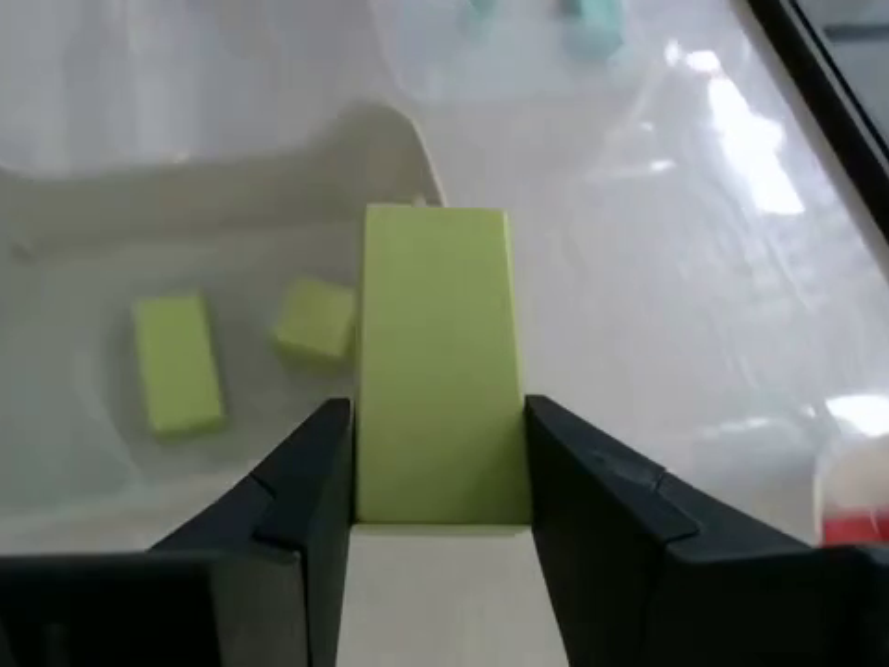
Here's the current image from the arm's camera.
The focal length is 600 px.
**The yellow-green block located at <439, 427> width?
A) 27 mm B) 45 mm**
A)

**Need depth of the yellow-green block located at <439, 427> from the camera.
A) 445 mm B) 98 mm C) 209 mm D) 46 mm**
B)

